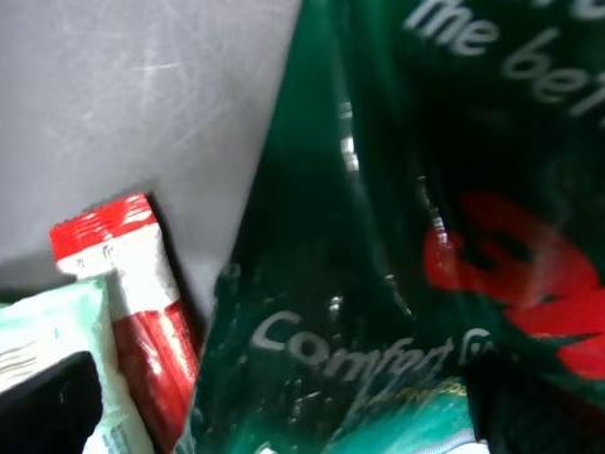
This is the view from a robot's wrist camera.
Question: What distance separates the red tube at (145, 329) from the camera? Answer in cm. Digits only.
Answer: 12.5

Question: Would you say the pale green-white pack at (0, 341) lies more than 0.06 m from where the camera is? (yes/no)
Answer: Yes.

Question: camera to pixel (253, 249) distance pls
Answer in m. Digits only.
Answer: 0.128

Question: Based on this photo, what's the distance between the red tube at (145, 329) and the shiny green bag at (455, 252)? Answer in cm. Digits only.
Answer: 9.6

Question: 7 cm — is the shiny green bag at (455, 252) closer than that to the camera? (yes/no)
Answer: No.

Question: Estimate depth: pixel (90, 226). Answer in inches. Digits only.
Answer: 4.7

